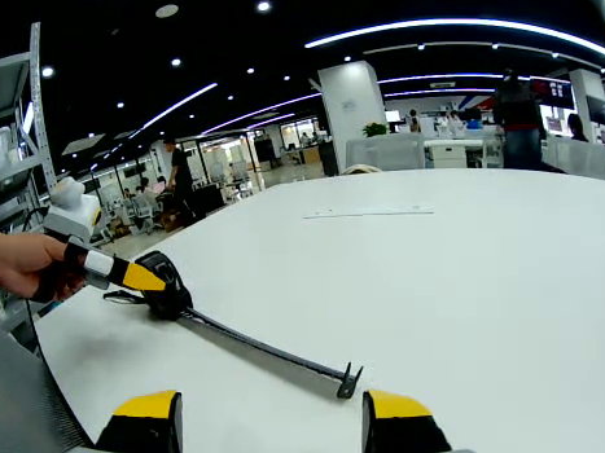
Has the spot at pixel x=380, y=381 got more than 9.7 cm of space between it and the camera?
yep

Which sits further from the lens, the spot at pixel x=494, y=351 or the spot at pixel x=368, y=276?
spot at pixel x=368, y=276

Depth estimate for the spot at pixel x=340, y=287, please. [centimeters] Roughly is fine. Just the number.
32

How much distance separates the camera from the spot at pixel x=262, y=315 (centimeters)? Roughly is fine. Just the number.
29

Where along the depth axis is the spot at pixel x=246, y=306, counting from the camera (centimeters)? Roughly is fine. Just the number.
32

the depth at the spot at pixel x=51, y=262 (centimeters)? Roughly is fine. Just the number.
22

